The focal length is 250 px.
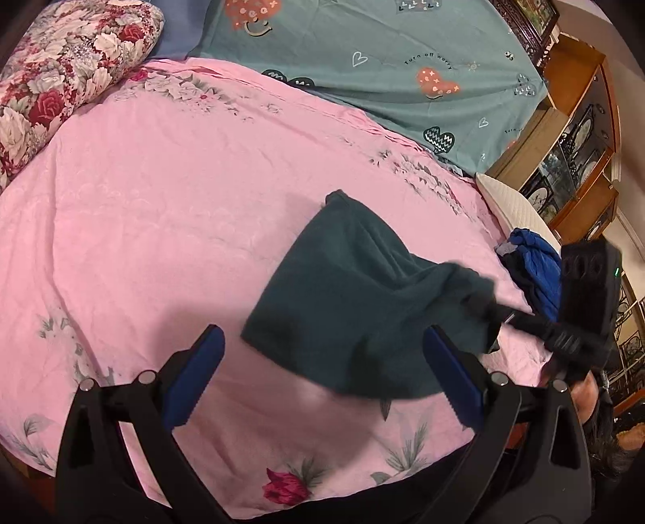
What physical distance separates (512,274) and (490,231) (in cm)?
21.2

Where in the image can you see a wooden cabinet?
(581,141)

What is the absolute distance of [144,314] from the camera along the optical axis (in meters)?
0.134

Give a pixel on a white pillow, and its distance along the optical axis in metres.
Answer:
[512,205], 0.729 metres

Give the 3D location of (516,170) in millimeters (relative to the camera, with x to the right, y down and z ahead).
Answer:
(951, -421, 886)

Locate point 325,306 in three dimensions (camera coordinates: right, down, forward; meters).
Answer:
(0.002, 0.037, 0.184)

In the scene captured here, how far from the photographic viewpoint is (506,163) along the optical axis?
91.7 cm

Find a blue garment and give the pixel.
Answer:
[536,274]

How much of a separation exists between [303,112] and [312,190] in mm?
290

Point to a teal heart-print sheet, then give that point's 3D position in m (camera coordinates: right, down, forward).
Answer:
(383, 60), at (0.176, -0.560, 0.532)

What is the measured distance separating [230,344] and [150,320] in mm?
59

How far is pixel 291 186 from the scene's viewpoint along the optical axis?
308mm

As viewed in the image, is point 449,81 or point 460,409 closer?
point 460,409

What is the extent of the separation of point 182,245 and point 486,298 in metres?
0.253

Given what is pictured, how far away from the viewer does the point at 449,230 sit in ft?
1.516

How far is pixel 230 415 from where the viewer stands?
119mm

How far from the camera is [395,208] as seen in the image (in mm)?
401

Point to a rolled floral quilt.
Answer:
[61,72]

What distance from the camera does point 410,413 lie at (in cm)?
16.3

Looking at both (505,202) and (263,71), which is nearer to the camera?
(263,71)

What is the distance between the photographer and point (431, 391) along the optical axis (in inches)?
6.85

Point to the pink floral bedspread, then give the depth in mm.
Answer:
[161,209], 196 mm

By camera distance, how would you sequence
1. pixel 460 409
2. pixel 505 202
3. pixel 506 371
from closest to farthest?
pixel 460 409 < pixel 506 371 < pixel 505 202
